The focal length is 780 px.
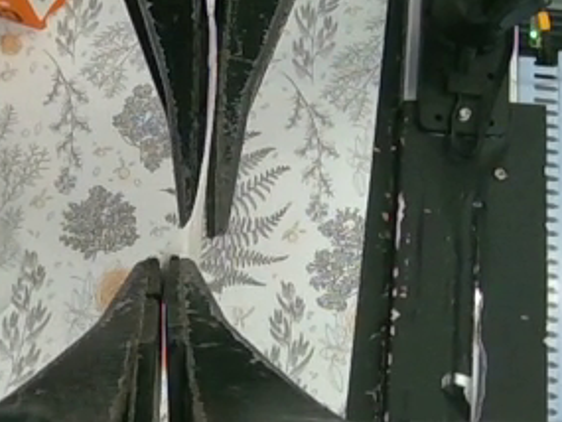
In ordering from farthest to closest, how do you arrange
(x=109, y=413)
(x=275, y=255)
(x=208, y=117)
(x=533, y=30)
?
(x=533, y=30) > (x=275, y=255) > (x=208, y=117) > (x=109, y=413)

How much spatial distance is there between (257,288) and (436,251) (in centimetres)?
13.9

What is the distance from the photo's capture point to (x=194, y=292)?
123 mm

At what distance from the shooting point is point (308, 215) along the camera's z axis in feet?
2.022

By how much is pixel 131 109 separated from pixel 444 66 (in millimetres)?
255

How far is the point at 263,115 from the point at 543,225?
23.1cm

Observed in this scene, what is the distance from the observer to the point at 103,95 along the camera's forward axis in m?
0.630

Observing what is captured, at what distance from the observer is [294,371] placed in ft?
1.927

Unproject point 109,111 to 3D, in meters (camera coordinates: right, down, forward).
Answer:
(-0.143, -0.083, 0.627)

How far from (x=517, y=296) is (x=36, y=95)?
41.2 centimetres

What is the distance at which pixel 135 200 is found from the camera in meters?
0.611

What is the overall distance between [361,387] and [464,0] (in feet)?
0.937

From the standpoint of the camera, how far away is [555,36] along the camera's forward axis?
2.158ft

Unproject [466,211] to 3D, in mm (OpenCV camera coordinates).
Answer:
(140, 0, 621)

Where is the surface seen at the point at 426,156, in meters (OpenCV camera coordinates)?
(0.113, -0.043, 0.630)

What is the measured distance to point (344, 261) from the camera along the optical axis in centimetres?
61.0

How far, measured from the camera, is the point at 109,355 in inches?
3.71

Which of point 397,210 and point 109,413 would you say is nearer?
point 109,413

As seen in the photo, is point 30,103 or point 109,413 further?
point 30,103

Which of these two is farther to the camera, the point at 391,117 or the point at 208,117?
the point at 391,117

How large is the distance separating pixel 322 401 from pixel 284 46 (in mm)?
287

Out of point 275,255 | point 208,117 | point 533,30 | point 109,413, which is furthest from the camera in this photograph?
point 533,30

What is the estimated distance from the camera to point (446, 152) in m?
0.631
